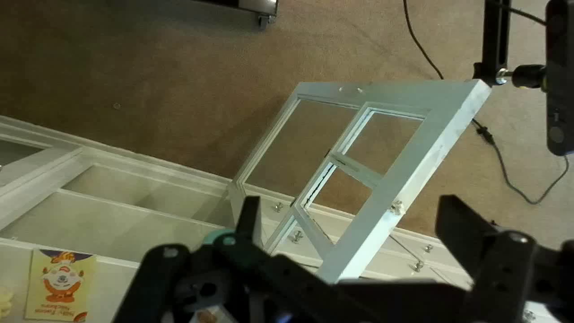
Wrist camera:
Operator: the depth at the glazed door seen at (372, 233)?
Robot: 0.43 m
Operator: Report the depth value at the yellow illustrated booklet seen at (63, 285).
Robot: 0.62 m
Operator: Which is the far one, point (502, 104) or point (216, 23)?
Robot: Point (502, 104)
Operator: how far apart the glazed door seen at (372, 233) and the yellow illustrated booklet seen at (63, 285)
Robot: 0.58 m
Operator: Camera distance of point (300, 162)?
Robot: 1.20 m
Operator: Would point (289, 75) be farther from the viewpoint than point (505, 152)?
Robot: No
